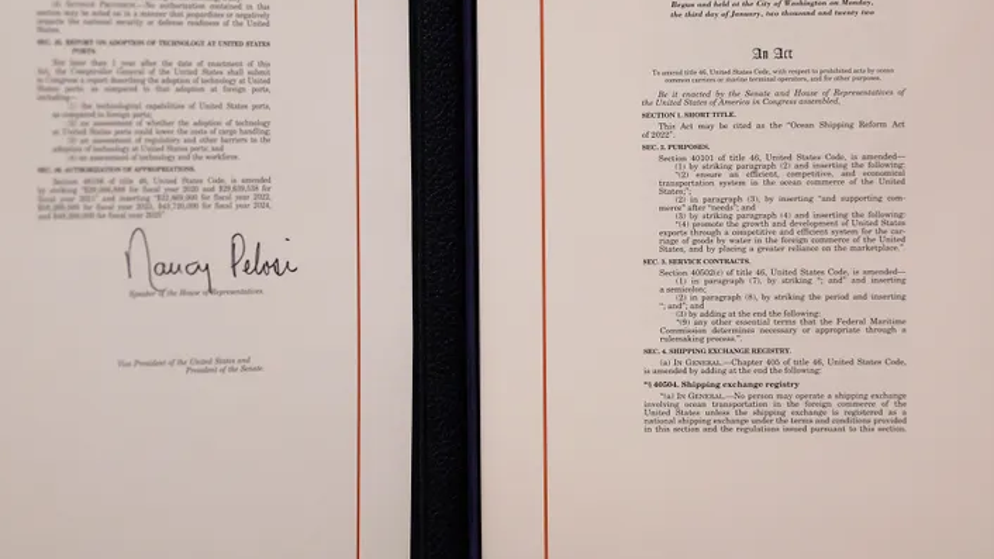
[request] Tell me how long the handwritten signature is, end to end.
[reply] 7.2 cm
[request] What is the distance between the camera and the handwritten signature?
[reply] 49.7 cm
[request] What is the depth value of the cream colored paper near (772, 244)?
[reply] 51.1 cm
